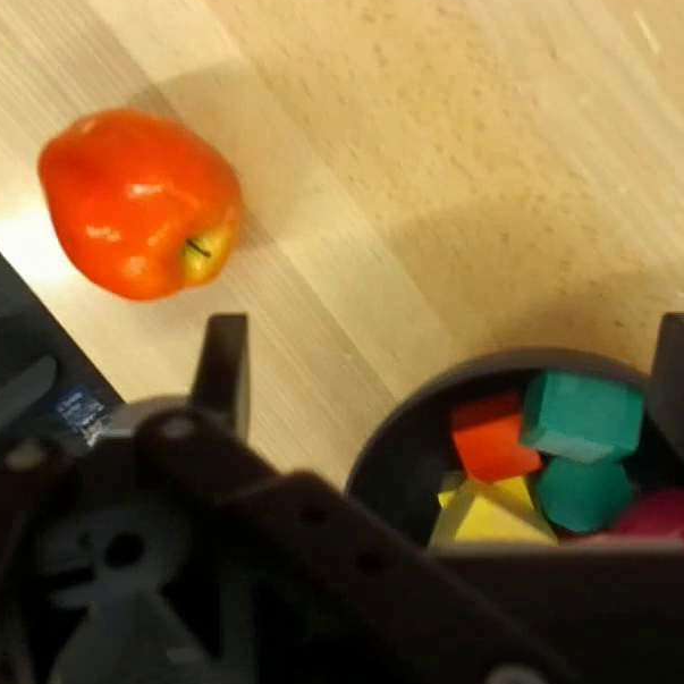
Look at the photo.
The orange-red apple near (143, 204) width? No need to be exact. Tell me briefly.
To grasp the orange-red apple near (143, 204), the gripper must open about 8 centimetres.
